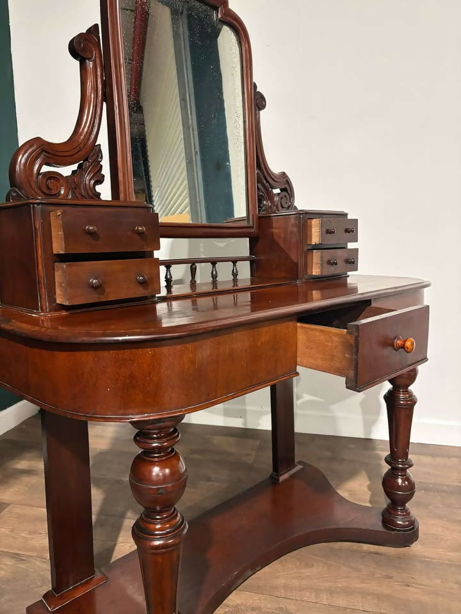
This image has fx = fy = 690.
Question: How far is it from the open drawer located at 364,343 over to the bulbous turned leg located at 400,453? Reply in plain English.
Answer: It's about 0.67m.

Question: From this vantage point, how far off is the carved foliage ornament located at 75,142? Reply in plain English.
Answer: 1.79m.

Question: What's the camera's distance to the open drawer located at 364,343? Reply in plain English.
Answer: That's 1.68m.

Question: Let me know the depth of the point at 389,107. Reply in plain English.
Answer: Roughly 2.85m from the viewpoint.

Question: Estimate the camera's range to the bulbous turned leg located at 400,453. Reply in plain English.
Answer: Maybe 2.19m.

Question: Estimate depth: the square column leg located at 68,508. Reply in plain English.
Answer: Around 1.89m.

